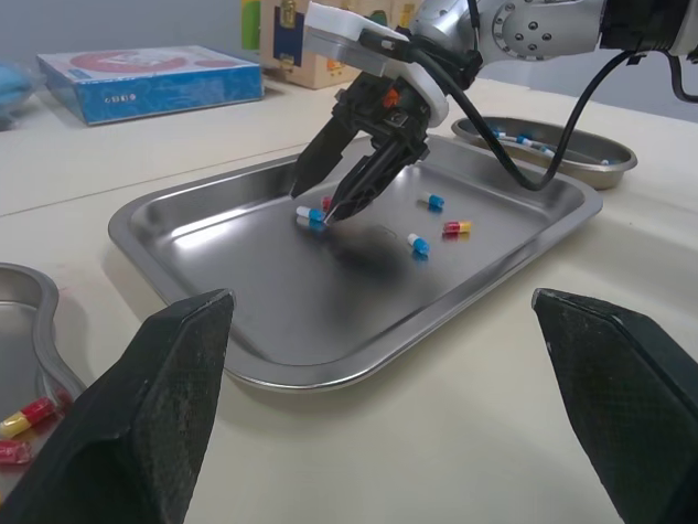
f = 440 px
Which lies at the greater depth: the point at (x=621, y=280) or the point at (x=7, y=211)?
point at (x=7, y=211)
Which lies at the greater depth: the point at (x=546, y=292) or the point at (x=497, y=500)?
point at (x=497, y=500)
Which lies at the greater depth: the point at (x=137, y=343) or the point at (x=571, y=12)?
point at (x=571, y=12)
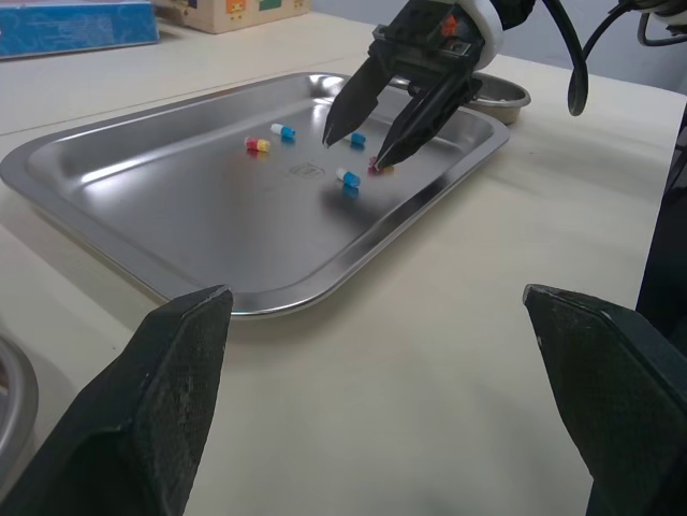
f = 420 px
Which lies at the greater depth: the point at (x=123, y=292) or the point at (x=258, y=140)?
point at (x=258, y=140)
Which lies at the greater depth: the point at (x=4, y=146) or the point at (x=31, y=274)?
point at (x=4, y=146)
Which lies at the greater depth: the point at (x=220, y=368) or the point at (x=450, y=114)?
point at (x=450, y=114)
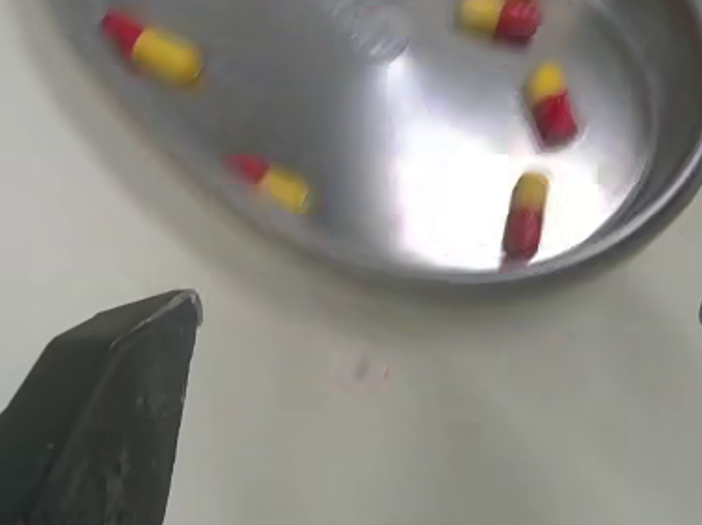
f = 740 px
Which lies at the greater depth: the point at (x=559, y=32) or the point at (x=118, y=516)?
point at (x=559, y=32)
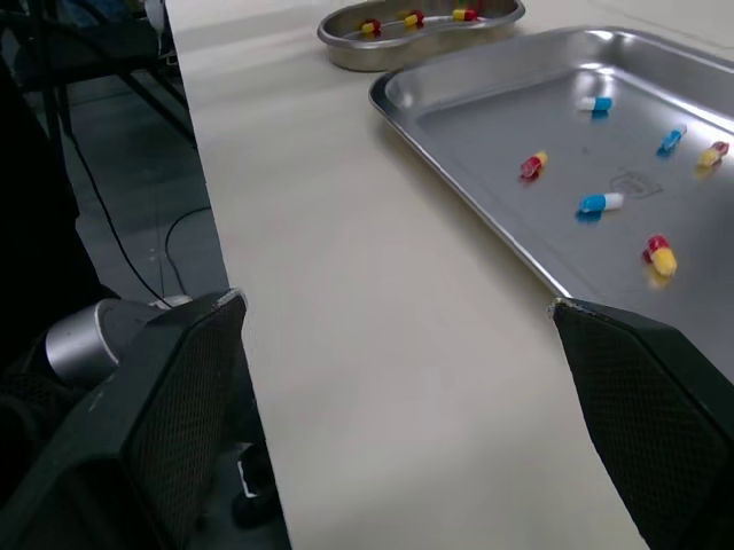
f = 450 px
Which lies at the greater depth: the point at (x=697, y=353) or the point at (x=401, y=289)?
point at (x=401, y=289)
